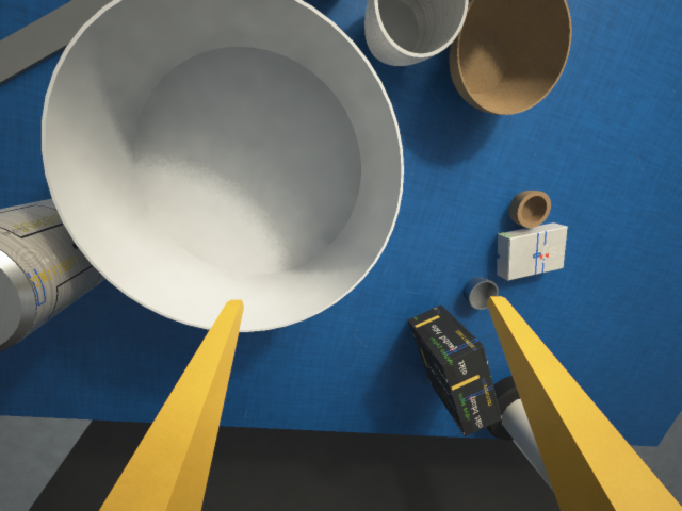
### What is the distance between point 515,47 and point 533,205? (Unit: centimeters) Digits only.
14.8

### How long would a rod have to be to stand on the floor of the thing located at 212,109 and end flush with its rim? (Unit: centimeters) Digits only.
9.5

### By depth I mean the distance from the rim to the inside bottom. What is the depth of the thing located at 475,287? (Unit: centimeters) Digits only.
1.2

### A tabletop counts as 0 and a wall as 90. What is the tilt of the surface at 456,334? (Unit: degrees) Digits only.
90

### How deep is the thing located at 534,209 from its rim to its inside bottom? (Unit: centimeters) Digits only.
1.2

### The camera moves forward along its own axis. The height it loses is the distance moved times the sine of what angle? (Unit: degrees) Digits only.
69

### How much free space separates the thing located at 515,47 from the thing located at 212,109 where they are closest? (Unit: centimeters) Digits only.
7.5

